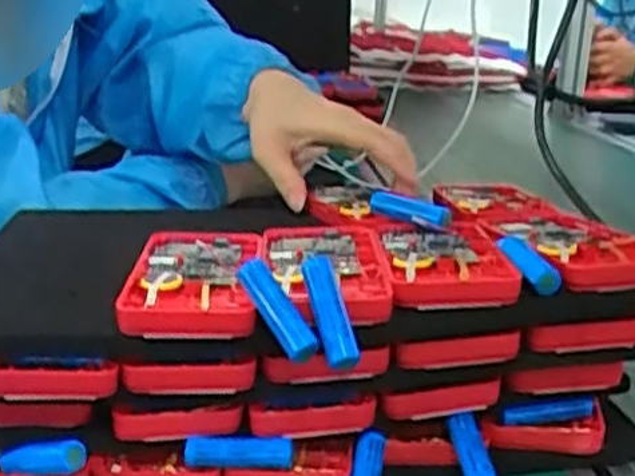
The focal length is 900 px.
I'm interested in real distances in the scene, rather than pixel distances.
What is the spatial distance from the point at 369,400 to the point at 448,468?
6.0 cm

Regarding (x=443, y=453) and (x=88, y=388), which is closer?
(x=88, y=388)

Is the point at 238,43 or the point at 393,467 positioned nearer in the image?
the point at 393,467

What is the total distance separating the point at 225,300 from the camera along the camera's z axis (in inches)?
17.21

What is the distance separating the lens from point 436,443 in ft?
1.492

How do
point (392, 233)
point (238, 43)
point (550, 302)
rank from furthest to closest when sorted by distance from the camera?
1. point (238, 43)
2. point (392, 233)
3. point (550, 302)

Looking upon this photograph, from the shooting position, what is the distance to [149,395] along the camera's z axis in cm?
41.2

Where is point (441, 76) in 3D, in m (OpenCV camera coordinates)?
(0.256, -0.331, 1.852)

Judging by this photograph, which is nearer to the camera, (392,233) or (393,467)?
(393,467)

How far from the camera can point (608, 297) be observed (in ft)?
1.447

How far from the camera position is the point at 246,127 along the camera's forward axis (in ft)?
2.238

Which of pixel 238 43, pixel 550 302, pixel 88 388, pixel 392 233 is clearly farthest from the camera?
pixel 238 43

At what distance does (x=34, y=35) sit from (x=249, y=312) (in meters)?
0.525

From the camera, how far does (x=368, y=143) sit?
24.50 inches

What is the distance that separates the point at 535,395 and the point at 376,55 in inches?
48.82

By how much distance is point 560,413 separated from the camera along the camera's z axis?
0.478m

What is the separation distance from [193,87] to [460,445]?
0.445 metres

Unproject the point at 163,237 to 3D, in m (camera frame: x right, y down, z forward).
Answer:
(-0.085, 0.000, 0.495)

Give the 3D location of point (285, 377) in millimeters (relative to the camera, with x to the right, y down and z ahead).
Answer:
(-15, 66, 423)

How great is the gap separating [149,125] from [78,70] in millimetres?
114

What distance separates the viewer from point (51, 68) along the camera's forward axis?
82.8cm

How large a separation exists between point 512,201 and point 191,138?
29.5cm

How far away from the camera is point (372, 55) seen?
162.4 centimetres
